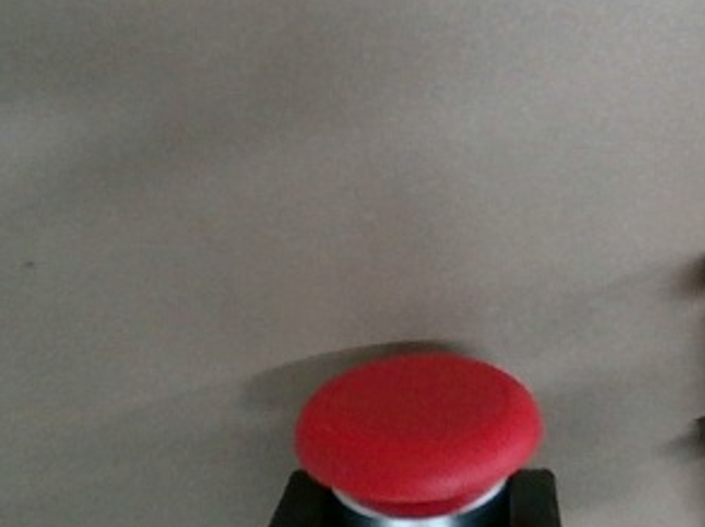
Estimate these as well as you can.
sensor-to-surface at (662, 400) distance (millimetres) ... 180
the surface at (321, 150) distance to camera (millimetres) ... 159
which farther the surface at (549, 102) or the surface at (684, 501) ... surface at (684, 501)
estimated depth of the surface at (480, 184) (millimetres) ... 163
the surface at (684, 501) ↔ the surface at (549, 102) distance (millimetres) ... 89
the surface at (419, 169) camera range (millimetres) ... 161
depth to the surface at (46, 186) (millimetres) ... 158
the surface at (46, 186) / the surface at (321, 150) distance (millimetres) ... 44
